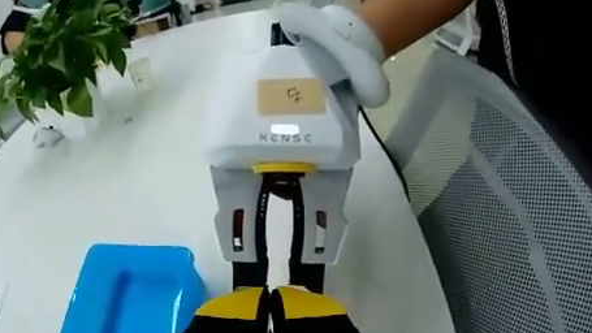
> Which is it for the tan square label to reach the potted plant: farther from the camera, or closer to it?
farther
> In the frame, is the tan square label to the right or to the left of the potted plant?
right
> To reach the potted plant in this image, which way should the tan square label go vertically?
up
